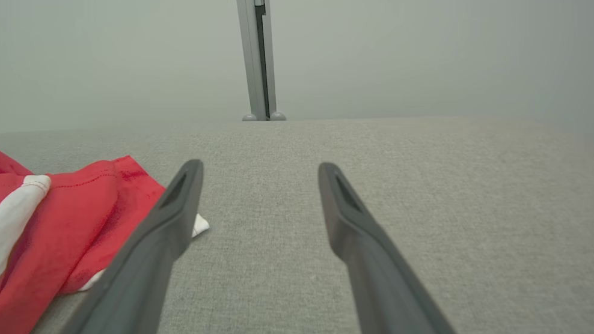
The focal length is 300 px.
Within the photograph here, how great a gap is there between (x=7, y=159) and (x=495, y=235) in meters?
0.415

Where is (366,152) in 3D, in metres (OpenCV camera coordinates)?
(0.074, -0.016, 0.327)

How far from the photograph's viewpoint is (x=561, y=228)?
0.234 m

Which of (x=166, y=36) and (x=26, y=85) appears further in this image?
(x=26, y=85)

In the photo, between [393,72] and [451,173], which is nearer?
[451,173]

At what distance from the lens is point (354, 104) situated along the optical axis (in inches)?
27.30

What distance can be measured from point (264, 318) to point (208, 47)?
0.595 metres

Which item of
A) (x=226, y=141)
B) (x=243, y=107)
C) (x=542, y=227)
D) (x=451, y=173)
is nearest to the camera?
(x=542, y=227)

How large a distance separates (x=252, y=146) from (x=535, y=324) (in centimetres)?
27.6

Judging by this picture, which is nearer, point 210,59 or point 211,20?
point 211,20

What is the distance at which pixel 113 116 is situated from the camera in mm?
727

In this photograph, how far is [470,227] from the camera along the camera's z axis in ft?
0.775

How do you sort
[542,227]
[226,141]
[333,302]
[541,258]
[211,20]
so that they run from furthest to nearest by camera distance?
[211,20] > [226,141] > [542,227] > [541,258] > [333,302]

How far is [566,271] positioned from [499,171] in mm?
114

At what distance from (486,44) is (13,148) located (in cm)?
85.4

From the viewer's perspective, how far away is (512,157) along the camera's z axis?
1.038ft

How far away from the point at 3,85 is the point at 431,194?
1.038 meters

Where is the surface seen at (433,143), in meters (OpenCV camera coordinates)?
(0.152, -0.027, 0.344)

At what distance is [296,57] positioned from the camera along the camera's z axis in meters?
0.636

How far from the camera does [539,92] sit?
2.144ft

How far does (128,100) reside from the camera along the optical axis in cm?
69.9

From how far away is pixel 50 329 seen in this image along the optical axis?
16.9 centimetres

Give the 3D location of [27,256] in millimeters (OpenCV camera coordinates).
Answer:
(-166, 57, 162)
